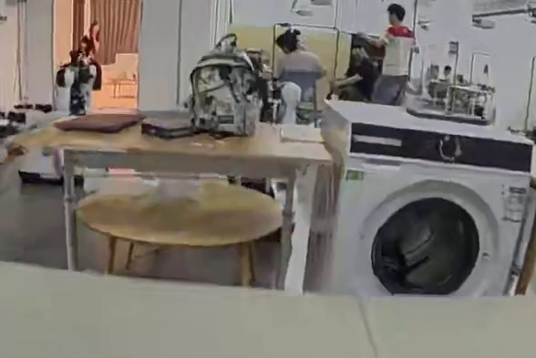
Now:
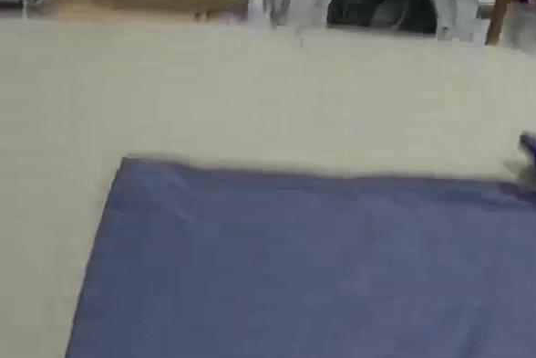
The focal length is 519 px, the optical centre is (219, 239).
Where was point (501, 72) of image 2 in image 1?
out of view
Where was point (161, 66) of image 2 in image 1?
out of view
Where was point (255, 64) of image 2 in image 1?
out of view
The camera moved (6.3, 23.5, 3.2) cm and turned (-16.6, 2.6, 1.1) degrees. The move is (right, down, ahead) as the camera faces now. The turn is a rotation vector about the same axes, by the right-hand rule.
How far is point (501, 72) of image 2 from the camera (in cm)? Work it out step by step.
Same point in image 1: out of view, so can't triangulate
Depth ≈ 83.2 cm
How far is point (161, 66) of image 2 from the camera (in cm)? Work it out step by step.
Same point in image 1: out of view, so can't triangulate
Depth ≈ 70.7 cm
